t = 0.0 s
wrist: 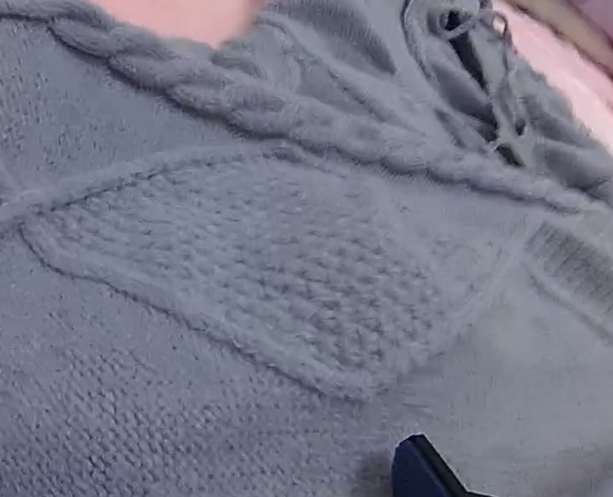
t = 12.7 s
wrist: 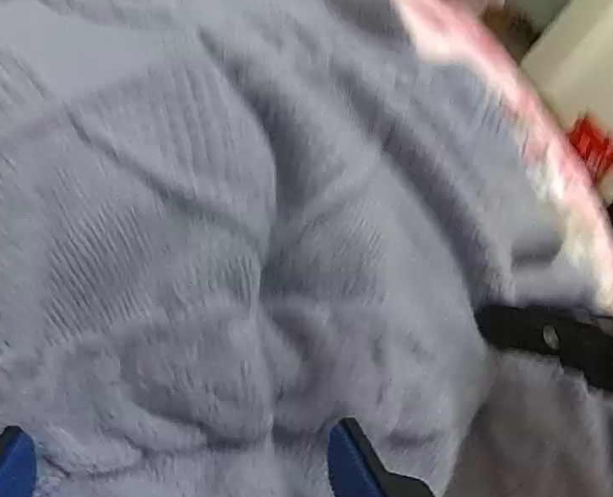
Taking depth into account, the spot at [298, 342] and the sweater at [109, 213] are 2.4 inches apart.
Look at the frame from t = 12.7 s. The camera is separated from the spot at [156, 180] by 5.4 inches.
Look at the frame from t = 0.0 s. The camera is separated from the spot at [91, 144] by 5.1 inches.
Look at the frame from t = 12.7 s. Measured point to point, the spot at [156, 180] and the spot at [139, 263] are 1.0 inches apart.
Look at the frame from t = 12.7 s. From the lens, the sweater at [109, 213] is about 5.1 inches away.
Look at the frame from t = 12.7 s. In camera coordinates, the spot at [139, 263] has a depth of 5.1 inches.
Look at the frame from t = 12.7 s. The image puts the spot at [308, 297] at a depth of 5.7 inches.
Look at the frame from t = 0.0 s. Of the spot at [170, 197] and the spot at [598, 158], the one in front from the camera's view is the spot at [170, 197].
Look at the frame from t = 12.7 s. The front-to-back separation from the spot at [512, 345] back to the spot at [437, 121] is 2.6 inches.
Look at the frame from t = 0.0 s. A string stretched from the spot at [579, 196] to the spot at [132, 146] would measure 8.1 inches.
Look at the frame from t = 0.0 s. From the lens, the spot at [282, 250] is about 5.2 inches away.
